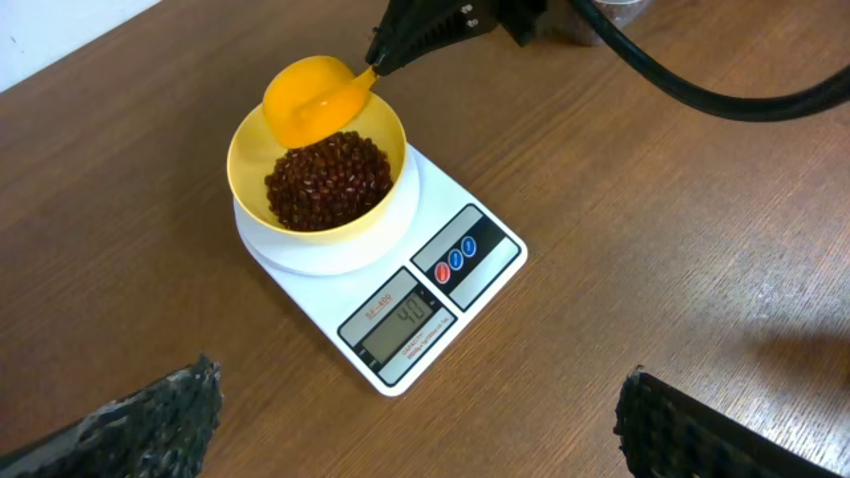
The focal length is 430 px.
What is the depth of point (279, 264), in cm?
31.2
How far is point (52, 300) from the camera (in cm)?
33.6
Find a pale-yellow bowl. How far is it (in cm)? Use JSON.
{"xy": [255, 152], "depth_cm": 30.7}
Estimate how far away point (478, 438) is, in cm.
29.3
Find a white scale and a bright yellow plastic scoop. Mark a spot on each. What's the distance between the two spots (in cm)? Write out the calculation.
White scale: at (391, 290), depth: about 31.3 cm
Bright yellow plastic scoop: at (314, 100), depth: about 25.7 cm
Offset across the image: about 12.7 cm
Depth offset = 31.3 - 25.7 = 5.6 cm
Total distance = sqrt(offset across the image^2 + depth offset^2) = sqrt(12.7^2 + 5.6^2) = 13.9 cm
